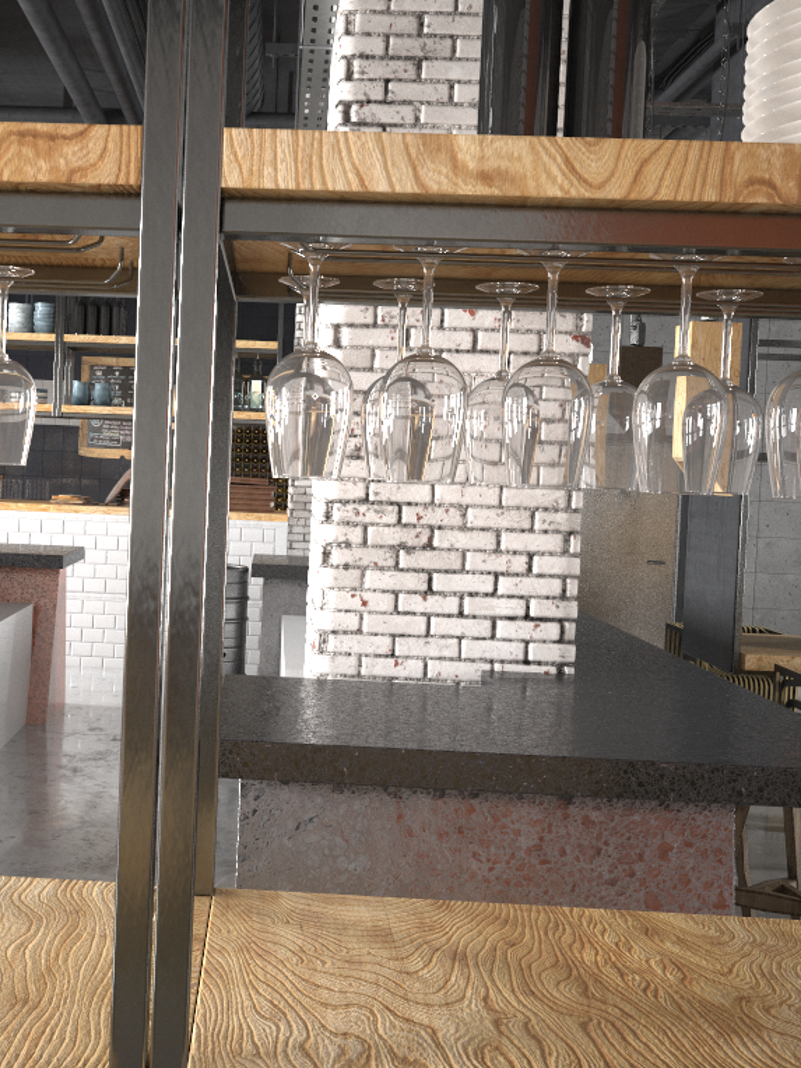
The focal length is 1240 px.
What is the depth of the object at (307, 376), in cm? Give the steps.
Endpoints: (309, 247), (307, 477)
Real span ≈ 26.0 cm
Span in pixels = √((309 - 307)² + (477 - 247)²) = 230 px
Distance from the camera = focal length · real span / span in pixels = 1240 · 26.0 / 230 = 140.2 cm
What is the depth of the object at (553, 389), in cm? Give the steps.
Endpoints: (547, 262), (547, 485)
Real span ≈ 25.1 cm
Span in pixels = 485 - 262 = 223 px
Distance from the camera = focal length · real span / span in pixels = 1240 · 25.1 / 223 = 139.6 cm
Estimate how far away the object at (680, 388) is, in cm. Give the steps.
Endpoints: (682, 266), (682, 494)
Real span ≈ 25.5 cm
Span in pixels = 494 - 266 = 228 px
Distance from the camera = focal length · real span / span in pixels = 1240 · 25.5 / 228 = 138.7 cm
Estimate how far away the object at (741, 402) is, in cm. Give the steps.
Endpoints: (729, 289), (732, 494)
Real span ≈ 27.6 cm
Span in pixels = √((732 - 729)² + (494 - 289)²) = 205 px
Distance from the camera = focal length · real span / span in pixels = 1240 · 27.6 / 205 = 166.9 cm
